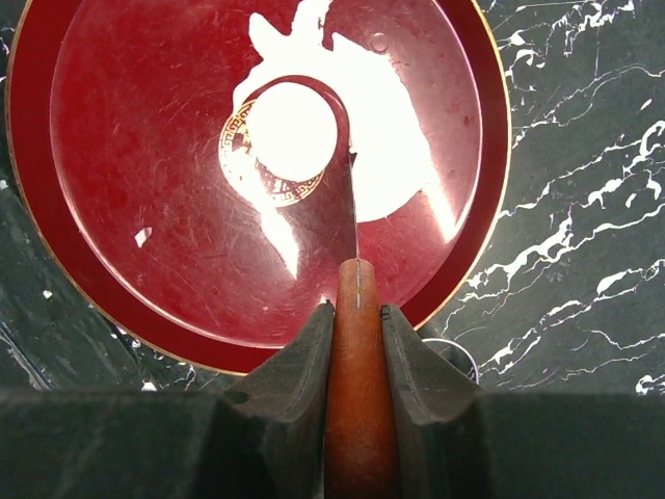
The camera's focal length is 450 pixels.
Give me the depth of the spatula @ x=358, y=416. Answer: In this image, the depth of the spatula @ x=358, y=416 is roughly 9.5 cm.
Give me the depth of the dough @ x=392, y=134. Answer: In this image, the depth of the dough @ x=392, y=134 is roughly 30.2 cm.
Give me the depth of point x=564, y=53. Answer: In this image, the depth of point x=564, y=53 is roughly 29.9 cm.
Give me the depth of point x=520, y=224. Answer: In this image, the depth of point x=520, y=224 is roughly 32.4 cm.
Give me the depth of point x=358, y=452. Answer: In this image, the depth of point x=358, y=452 is roughly 8.9 cm.
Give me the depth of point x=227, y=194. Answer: In this image, the depth of point x=227, y=194 is roughly 31.0 cm.
